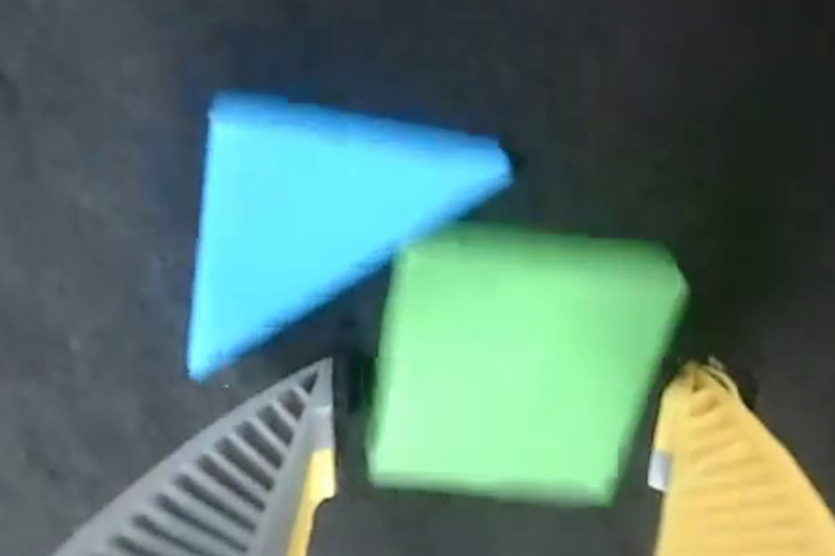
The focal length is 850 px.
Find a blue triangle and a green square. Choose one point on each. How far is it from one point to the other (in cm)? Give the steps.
Blue triangle: at (315, 191), depth ~ 9.7 cm
Green square: at (523, 347), depth ~ 10.7 cm
Difference in the image plane ~ 3.1 cm
Depth difference = 10.7 - 9.7 = 1.0 cm
Total distance = sqrt(difference in the image plane**2 + depth difference**2) = sqrt(3.1**2 + 1.0**2) = 3.3 cm
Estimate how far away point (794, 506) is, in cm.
9.3
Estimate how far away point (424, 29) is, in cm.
9.3
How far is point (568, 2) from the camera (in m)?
0.093
